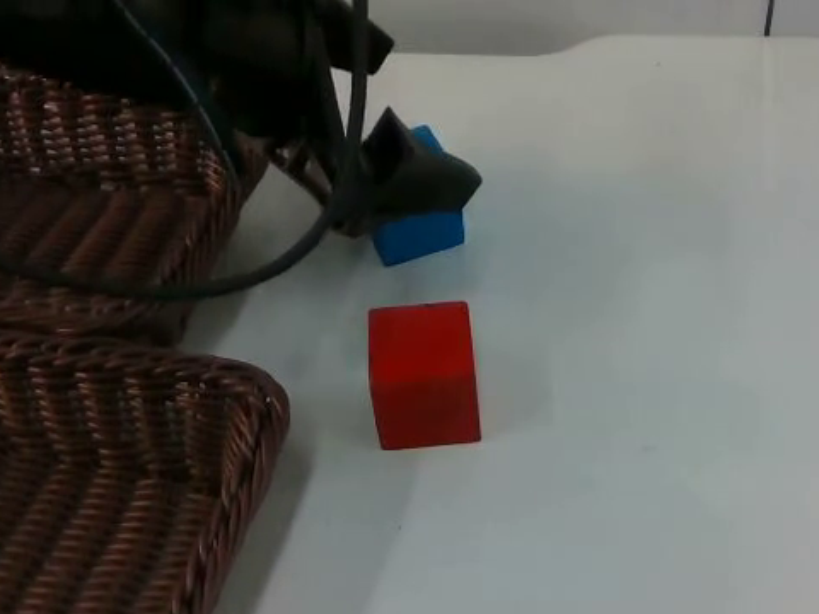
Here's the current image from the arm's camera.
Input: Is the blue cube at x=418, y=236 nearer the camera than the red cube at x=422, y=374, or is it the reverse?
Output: red cube
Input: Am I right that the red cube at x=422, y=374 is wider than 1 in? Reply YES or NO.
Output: YES
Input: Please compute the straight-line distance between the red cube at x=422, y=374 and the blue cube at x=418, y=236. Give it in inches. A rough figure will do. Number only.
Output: 6
